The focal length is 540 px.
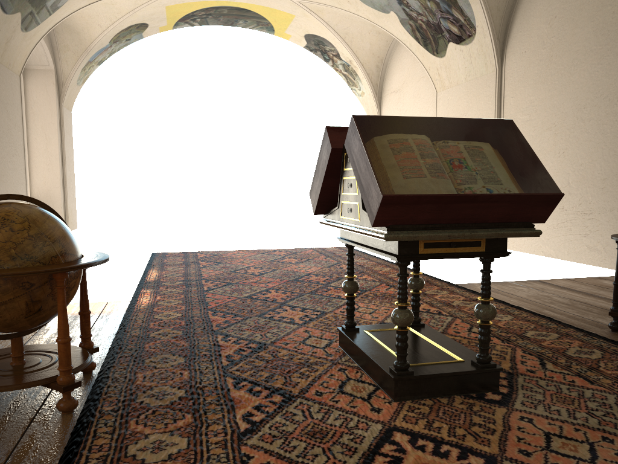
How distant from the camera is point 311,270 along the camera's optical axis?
9.31 metres

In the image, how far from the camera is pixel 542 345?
16.1 ft

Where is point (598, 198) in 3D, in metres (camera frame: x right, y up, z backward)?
(5.27, 0.81, -9.75)

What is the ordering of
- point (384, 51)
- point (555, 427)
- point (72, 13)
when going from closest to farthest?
point (555, 427), point (72, 13), point (384, 51)

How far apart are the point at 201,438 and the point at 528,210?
8.20 ft

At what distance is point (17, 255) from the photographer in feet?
11.1

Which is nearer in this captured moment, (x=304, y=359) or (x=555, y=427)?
(x=555, y=427)

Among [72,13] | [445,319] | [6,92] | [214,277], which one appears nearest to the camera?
[445,319]

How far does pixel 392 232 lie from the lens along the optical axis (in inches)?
132

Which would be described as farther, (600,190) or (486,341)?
(600,190)

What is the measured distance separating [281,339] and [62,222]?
226 centimetres

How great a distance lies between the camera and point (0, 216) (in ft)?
11.3

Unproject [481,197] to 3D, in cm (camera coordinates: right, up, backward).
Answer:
(107, 28, -332)

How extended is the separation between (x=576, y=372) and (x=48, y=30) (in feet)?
46.3

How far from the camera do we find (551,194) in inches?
135

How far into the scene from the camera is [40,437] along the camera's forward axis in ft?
10.5

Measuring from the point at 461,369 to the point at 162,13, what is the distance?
678 inches

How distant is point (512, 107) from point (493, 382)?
9.92 meters

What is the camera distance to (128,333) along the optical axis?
537 cm

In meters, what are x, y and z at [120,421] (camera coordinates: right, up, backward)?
(-1.18, -1.12, -3.35)

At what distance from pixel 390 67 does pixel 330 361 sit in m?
16.5

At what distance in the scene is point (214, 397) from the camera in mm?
3733
